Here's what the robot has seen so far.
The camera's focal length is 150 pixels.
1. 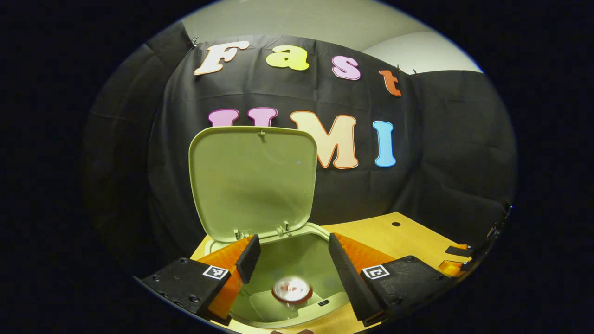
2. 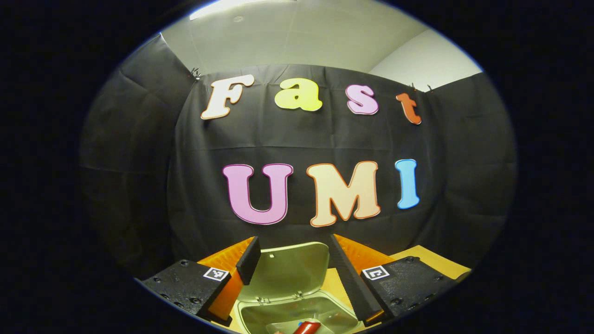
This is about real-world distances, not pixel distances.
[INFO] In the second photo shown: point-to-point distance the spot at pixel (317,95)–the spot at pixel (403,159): 54.6 centimeters
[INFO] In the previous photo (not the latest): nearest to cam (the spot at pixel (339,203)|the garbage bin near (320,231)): the garbage bin near (320,231)
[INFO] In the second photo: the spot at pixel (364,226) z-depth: 57.4 centimeters
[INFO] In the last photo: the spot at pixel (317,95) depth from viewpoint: 59.8 centimeters
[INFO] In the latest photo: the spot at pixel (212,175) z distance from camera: 55.6 centimeters
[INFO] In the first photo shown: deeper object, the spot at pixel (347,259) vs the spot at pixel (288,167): the spot at pixel (288,167)
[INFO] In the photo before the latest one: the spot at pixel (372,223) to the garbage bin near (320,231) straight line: 64.0 centimeters
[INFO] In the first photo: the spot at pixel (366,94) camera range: 63.2 centimeters
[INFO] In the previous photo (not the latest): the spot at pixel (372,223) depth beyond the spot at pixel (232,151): 54.8 centimeters
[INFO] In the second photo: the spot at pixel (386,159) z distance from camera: 59.2 centimeters
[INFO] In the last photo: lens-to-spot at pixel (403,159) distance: 59.4 centimeters
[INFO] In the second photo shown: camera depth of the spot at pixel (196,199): 55.0 centimeters
